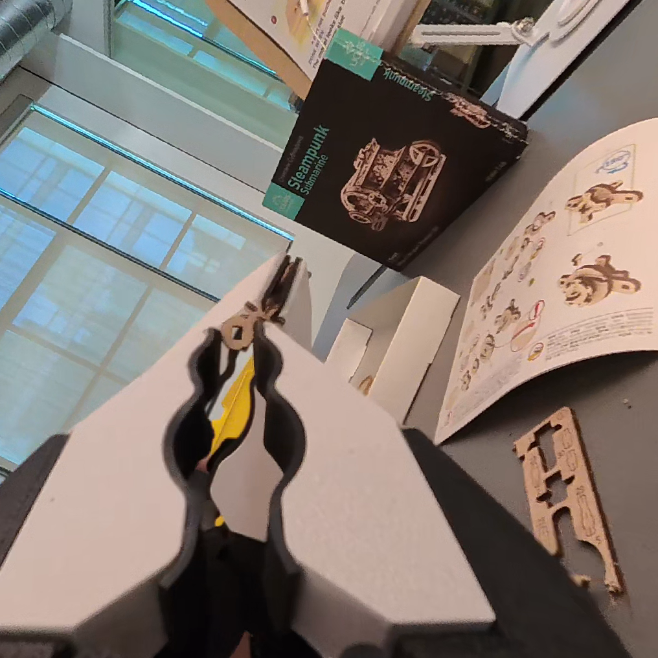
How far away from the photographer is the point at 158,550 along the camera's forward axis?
0.07 metres

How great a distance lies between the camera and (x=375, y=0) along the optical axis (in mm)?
452

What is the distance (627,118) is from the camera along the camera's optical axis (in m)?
0.33

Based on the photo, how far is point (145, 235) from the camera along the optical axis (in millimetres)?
3464

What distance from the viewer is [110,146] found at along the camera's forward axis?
3607mm

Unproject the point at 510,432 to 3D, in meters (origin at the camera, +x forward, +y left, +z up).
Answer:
(0.269, -0.083, -0.053)

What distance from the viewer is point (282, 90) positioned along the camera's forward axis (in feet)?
14.12

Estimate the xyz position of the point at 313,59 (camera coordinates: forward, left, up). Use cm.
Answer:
(52.1, 2.4, 24.8)

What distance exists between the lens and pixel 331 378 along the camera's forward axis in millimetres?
111

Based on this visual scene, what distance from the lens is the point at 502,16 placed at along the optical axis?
4449mm

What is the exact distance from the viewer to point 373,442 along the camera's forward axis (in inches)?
3.68
